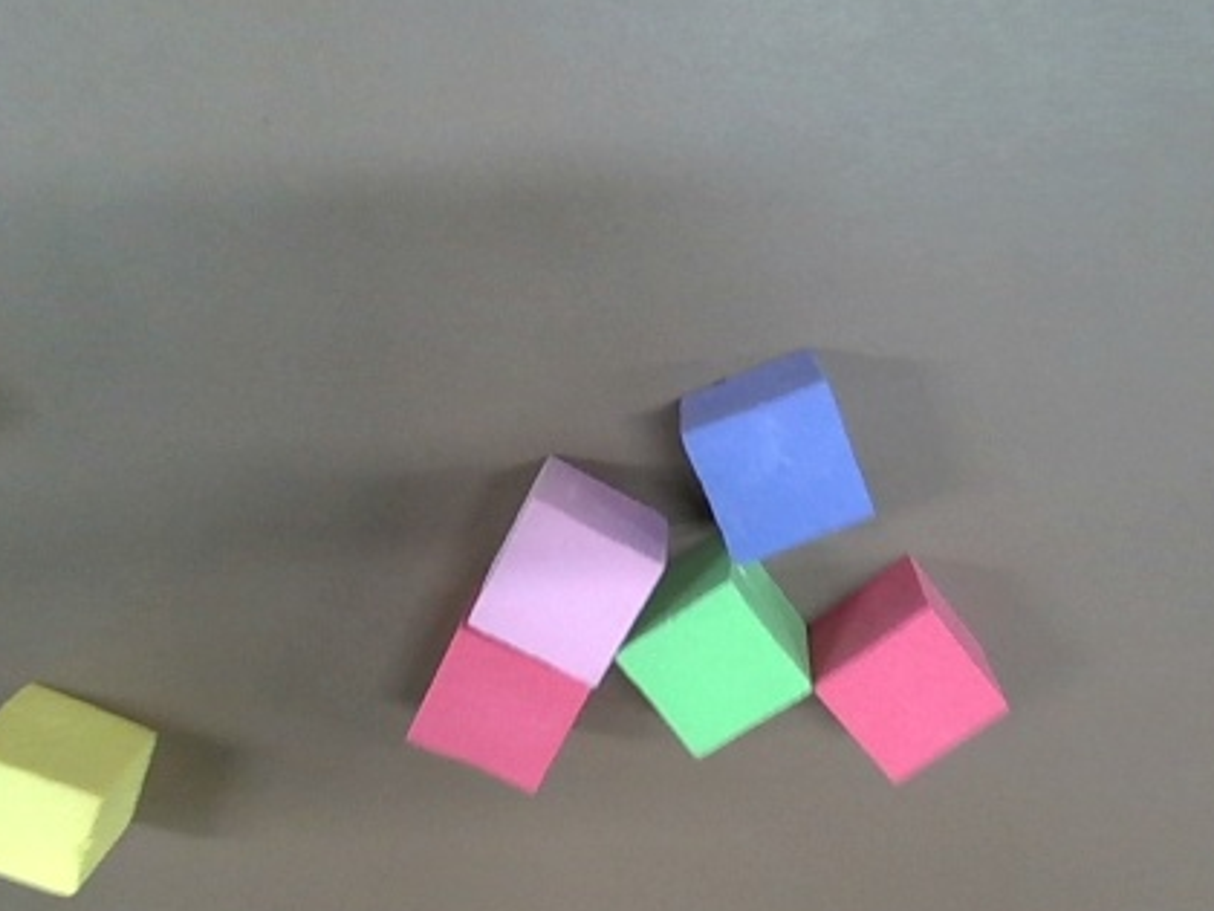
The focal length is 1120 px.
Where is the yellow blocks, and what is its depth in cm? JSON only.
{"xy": [41, 788], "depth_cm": 48.3}
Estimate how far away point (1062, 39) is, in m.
0.421
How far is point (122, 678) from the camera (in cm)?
52.8
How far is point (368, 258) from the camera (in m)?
0.452
